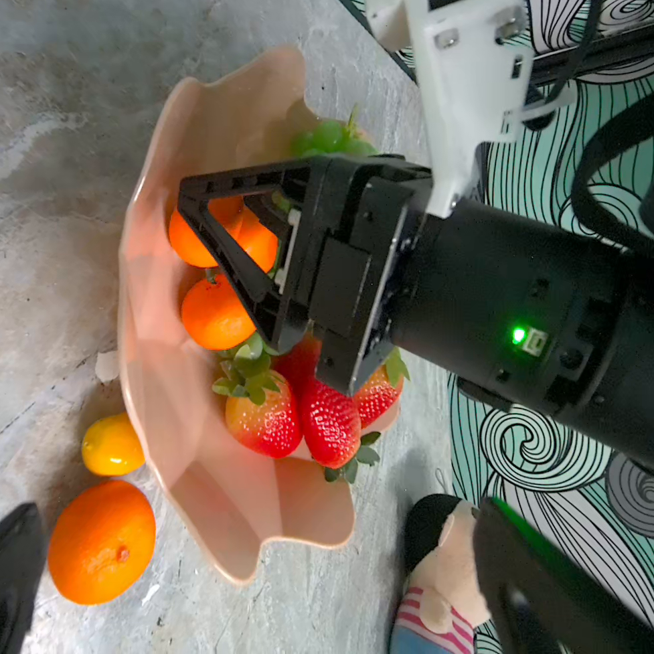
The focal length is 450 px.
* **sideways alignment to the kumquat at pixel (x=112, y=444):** 0.064 m left
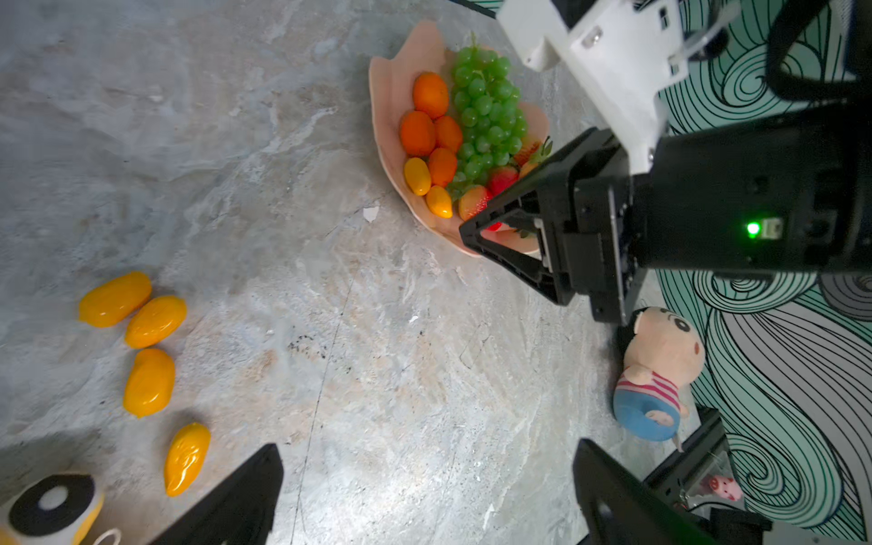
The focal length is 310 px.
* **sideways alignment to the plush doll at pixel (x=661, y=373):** 0.315 m right
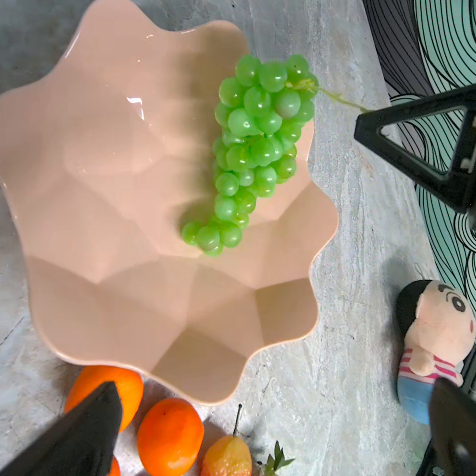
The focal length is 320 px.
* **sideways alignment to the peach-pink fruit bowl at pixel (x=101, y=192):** 0.117 m left
